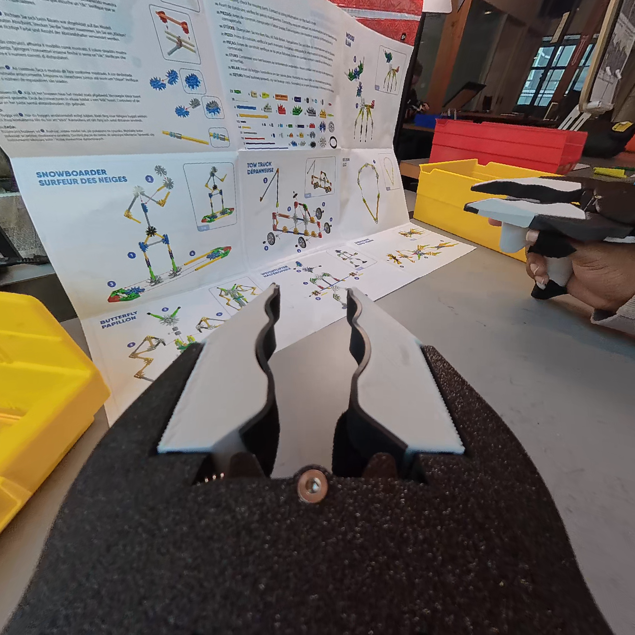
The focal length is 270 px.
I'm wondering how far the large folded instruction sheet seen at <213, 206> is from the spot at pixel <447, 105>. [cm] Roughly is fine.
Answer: 358
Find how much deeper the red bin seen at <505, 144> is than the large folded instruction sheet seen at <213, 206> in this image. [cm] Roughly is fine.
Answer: 29
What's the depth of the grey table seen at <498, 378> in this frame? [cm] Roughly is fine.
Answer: 25
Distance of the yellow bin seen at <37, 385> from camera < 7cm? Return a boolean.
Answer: false
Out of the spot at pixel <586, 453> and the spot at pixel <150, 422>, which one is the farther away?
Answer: spot at pixel <586, 453>
